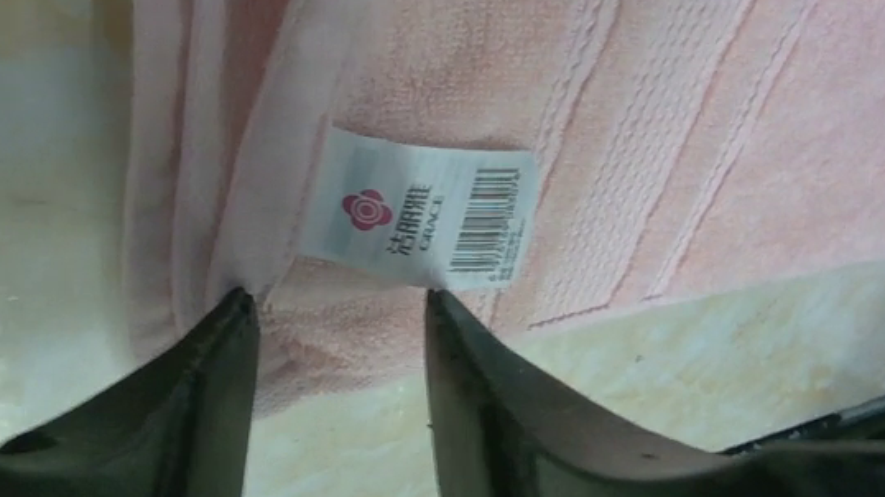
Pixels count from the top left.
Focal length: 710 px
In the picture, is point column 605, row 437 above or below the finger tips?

below

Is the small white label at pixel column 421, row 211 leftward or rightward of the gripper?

right

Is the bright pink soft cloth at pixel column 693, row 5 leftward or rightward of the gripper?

right

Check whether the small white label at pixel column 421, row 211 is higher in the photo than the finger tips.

yes

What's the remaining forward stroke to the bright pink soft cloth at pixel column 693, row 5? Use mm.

~58 mm

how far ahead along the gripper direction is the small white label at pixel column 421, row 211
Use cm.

~1.6 cm

